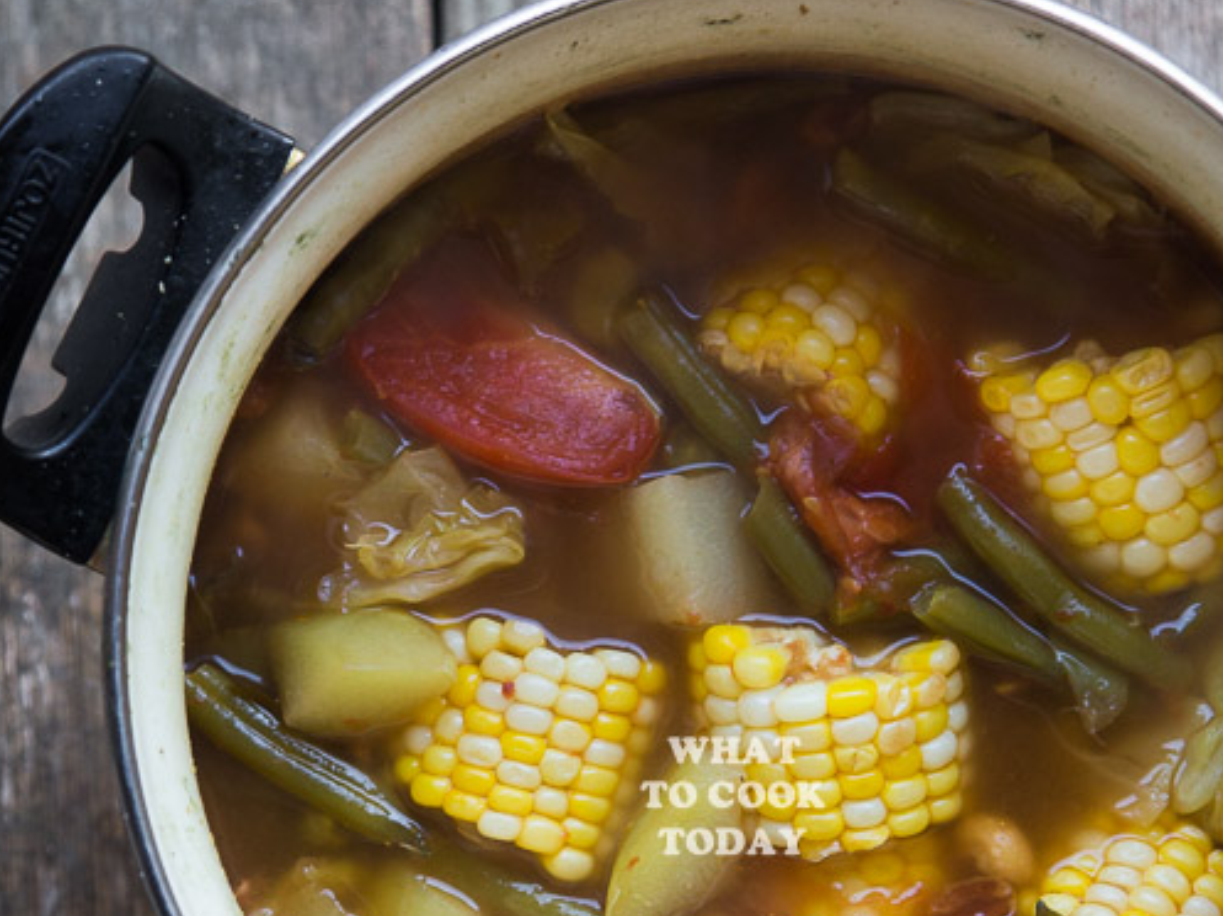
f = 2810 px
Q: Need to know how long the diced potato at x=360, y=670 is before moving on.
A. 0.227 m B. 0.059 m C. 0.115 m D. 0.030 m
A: D
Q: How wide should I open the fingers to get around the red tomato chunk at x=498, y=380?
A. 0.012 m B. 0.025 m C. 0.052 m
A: B
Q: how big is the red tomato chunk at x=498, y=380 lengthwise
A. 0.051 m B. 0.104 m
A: A
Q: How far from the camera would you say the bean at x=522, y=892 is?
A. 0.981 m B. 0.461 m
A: B
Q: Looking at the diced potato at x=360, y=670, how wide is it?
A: 0.020 m
